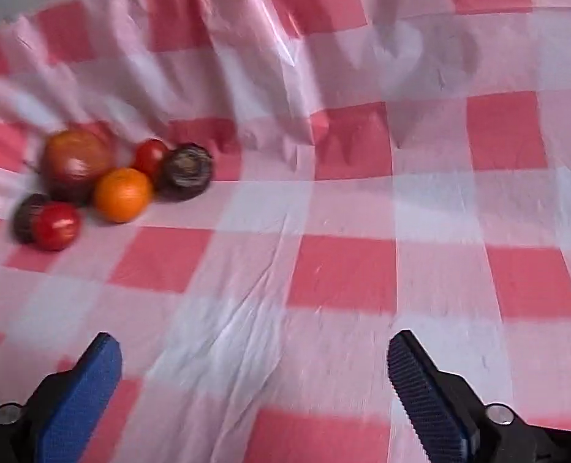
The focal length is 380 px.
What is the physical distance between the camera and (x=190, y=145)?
265 millimetres

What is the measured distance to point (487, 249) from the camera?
0.202 m

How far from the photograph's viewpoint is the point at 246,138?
27.5cm

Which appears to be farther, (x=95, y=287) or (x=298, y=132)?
(x=298, y=132)

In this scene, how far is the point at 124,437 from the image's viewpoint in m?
0.137

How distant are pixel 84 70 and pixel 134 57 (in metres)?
0.054

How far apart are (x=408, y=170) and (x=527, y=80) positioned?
0.108 m

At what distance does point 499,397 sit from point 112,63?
0.322m

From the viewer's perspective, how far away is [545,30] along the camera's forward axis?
0.569 feet

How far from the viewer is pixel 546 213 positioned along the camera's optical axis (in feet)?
0.670

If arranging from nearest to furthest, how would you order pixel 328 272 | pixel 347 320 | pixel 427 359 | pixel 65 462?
pixel 65 462
pixel 427 359
pixel 347 320
pixel 328 272

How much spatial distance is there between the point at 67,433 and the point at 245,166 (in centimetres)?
23.9

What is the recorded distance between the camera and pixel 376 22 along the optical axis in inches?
7.97

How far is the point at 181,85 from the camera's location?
0.833 ft

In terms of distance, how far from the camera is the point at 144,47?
23.6 centimetres

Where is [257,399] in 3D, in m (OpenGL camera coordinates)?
(-0.011, -0.072, -0.151)

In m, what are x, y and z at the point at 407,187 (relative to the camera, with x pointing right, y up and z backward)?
(0.082, 0.030, -0.244)

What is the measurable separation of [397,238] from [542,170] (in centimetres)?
11.7

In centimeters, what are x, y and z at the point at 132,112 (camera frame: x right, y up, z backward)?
(-12.2, 9.7, -27.6)

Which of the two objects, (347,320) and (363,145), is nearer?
(347,320)

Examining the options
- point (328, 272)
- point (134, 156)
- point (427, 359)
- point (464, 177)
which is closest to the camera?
point (427, 359)

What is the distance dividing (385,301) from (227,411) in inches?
3.68

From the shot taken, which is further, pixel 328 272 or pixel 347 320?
pixel 328 272
